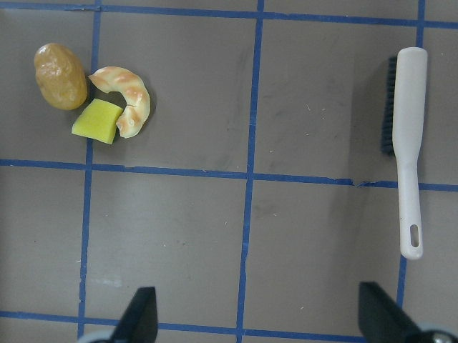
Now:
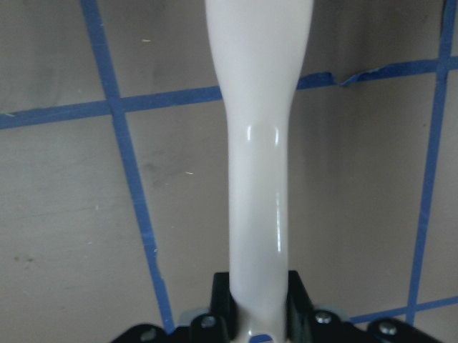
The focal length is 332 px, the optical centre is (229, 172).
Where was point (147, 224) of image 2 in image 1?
[247, 238]
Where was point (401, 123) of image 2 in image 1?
[387, 212]
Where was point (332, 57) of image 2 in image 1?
[352, 173]
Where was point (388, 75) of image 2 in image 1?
[380, 186]
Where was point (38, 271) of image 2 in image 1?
[185, 251]
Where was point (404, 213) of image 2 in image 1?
[390, 266]
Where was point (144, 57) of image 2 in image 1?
[267, 158]
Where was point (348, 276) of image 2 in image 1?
[354, 302]
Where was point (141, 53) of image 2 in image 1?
[267, 156]
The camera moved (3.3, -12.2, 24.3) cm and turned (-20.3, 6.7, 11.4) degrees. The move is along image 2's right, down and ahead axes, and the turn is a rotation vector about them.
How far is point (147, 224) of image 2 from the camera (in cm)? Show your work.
In image 1: (247, 238)
Lens distortion: small
With the camera's turn undone = (247, 238) rotated by (20.3, -6.7, -11.4) degrees = (209, 119)
Parallax in y = 119 - 224 = -105 px
Pixels from centre = 119 - 172 = -53 px
Depth = (focal length * move down - pixels from centre * move ahead) / parallax = (332 * (-12.2) - (-53) * 24.3) / (-105) = (-4050.4 - (-1287.9)) / (-105) = -2762.5 / (-105) = 26.3 cm
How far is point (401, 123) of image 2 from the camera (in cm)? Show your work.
In image 1: (387, 212)
Lens distortion: small
With the camera's turn undone = (387, 212) rotated by (20.3, -6.7, -11.4) degrees = (339, 66)
Parallax in x = 339 - 401 = -62 px
Pixels from centre = 339 - 229 = 110 px
Depth = (focal length * move right - pixels from centre * move ahead) / parallax = (332 * 3.3 - 110 * 24.3) / (-62) = (1095.6 - 2673) / (-62) = -1577.4 / (-62) = 25.4 cm
